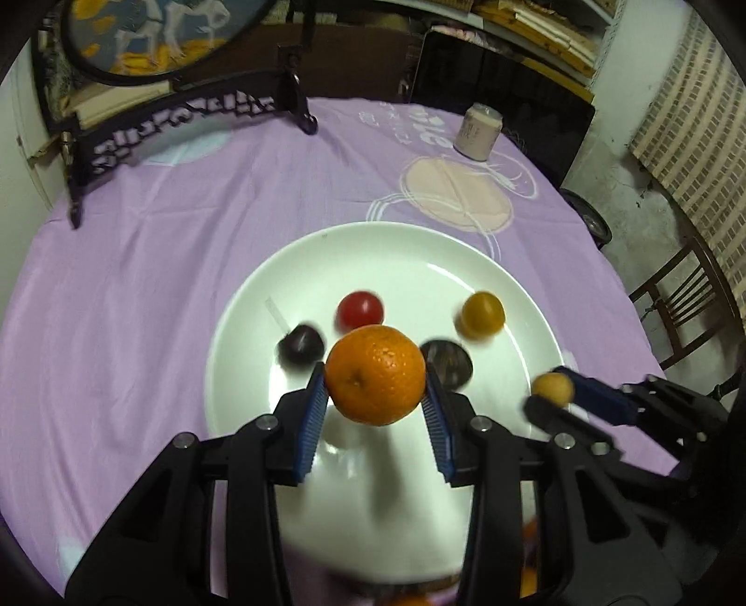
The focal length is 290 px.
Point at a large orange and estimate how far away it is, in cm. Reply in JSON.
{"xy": [374, 377], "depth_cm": 9.7}
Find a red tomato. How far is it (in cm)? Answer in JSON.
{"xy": [361, 308], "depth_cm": 18.6}
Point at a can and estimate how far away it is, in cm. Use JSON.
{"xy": [480, 127], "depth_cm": 37.9}
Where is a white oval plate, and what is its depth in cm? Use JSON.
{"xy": [374, 510], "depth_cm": 14.0}
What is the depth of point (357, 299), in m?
0.188
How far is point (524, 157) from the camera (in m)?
0.487
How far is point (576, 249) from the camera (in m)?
0.336
